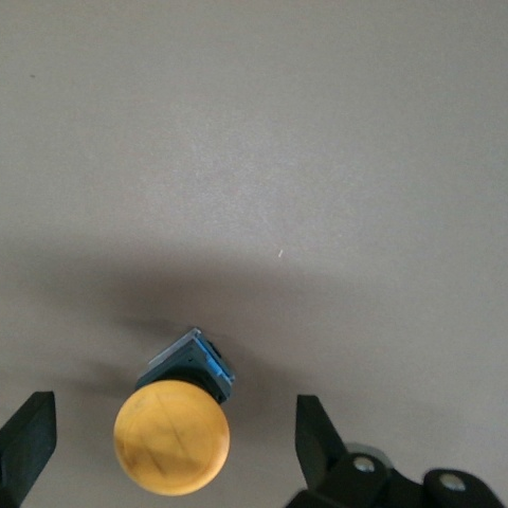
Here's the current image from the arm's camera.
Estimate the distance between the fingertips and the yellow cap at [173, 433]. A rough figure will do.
I'd put it at 3 cm.
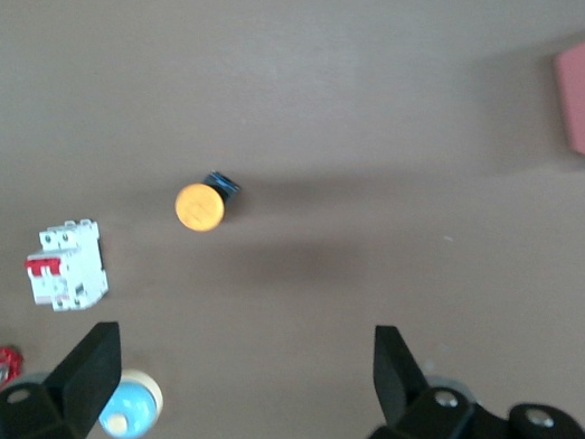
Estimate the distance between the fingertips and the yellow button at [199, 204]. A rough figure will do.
I'd put it at 20 cm.
